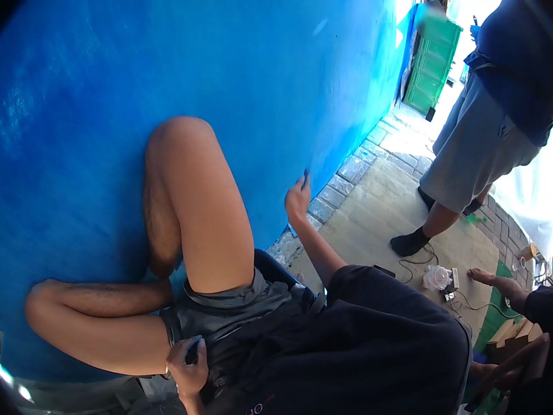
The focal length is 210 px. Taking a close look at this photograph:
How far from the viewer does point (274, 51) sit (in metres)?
0.40

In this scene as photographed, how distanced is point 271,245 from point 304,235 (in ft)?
2.02

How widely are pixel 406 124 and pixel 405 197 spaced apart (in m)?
0.99

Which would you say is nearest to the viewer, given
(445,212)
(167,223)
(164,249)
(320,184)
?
(167,223)

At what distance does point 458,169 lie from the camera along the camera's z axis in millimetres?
529

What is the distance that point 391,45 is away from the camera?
35.51 inches

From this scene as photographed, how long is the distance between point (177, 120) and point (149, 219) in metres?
0.20

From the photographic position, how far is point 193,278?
0.39 meters

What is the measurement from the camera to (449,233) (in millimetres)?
981

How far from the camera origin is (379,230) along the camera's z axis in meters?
1.05

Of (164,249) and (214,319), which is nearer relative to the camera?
(214,319)

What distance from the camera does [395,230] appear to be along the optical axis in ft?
3.40

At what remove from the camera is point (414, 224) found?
102.9 centimetres

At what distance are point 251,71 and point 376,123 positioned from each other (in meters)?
1.42

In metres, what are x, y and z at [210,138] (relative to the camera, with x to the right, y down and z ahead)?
(-0.097, -0.102, 0.290)

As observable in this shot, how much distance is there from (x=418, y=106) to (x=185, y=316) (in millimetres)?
2509

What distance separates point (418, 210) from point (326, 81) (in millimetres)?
946

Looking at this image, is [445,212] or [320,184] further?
[320,184]

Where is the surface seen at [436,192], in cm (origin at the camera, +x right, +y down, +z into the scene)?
(60.2, -5.8, 63.1)

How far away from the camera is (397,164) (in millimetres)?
1284

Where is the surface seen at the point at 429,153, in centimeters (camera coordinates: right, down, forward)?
(124.8, -44.0, 136.6)

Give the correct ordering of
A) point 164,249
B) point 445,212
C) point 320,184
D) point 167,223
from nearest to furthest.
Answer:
point 167,223 < point 164,249 < point 445,212 < point 320,184
